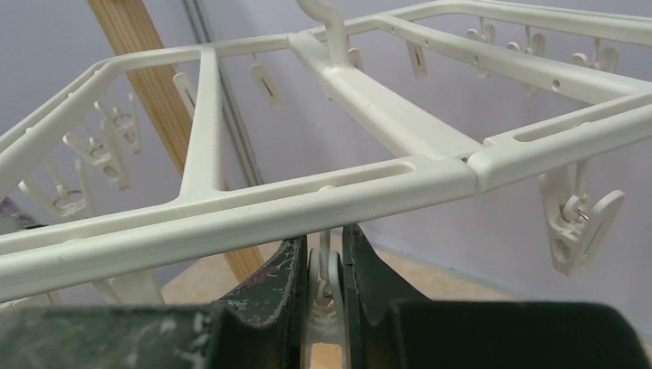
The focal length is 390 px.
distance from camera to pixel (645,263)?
20.1 inches
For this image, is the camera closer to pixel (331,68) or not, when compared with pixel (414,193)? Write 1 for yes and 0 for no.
0
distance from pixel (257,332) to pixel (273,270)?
2.1 inches
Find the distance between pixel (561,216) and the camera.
6.3 inches
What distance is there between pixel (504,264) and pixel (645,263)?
7.9 inches
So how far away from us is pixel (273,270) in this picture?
3.8 inches
